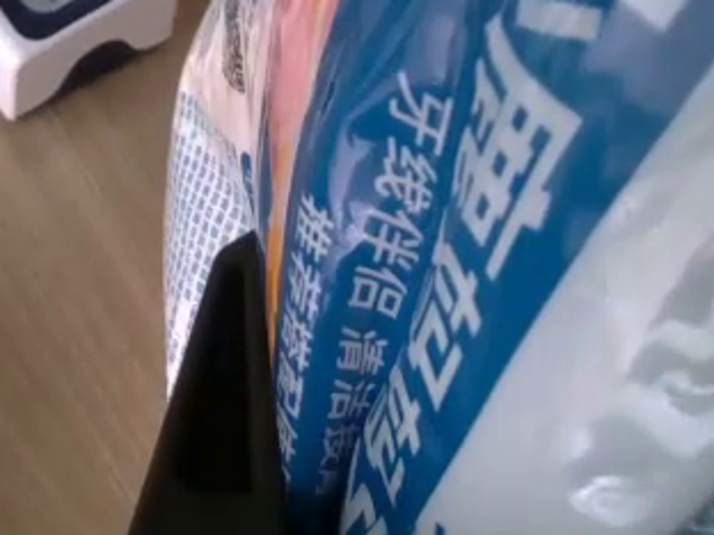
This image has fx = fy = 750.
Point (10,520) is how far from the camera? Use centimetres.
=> 32.4cm
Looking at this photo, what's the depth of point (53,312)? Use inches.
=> 14.2in
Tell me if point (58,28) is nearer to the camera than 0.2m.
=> nope
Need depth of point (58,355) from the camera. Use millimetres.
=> 354mm
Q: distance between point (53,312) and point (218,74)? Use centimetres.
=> 28.4cm
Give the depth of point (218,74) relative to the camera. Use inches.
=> 4.5in
